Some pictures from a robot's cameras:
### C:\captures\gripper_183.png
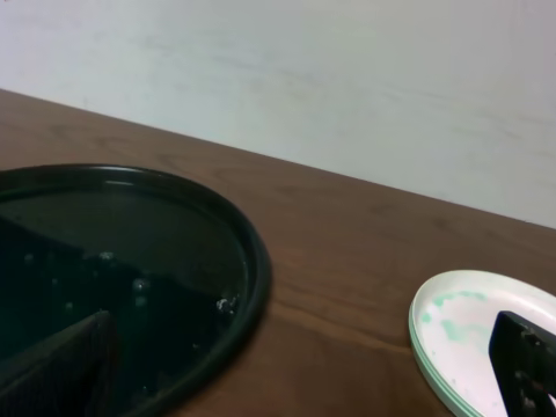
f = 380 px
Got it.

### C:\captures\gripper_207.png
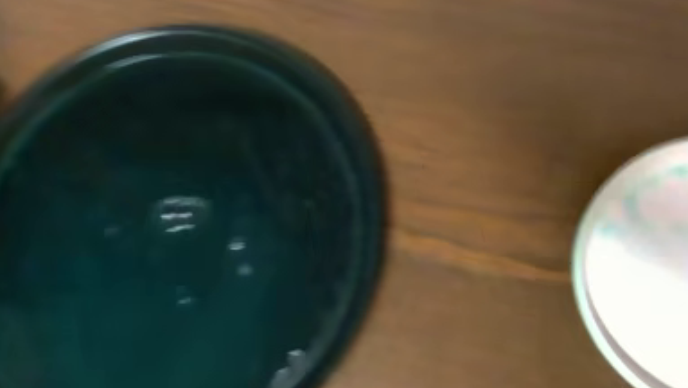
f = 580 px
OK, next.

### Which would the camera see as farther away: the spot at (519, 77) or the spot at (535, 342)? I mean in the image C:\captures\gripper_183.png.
That would be the spot at (519, 77).

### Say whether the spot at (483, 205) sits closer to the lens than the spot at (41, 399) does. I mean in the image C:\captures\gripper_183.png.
No

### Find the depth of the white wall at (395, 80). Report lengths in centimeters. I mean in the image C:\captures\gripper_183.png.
I'd say 52.8 centimetres.

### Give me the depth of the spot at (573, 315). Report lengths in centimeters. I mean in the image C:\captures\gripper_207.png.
I'd say 39.5 centimetres.

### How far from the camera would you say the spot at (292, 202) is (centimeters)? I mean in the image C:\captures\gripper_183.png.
Roughly 51.4 centimetres.

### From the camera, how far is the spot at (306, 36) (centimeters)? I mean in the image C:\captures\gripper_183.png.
53.8 centimetres or so.

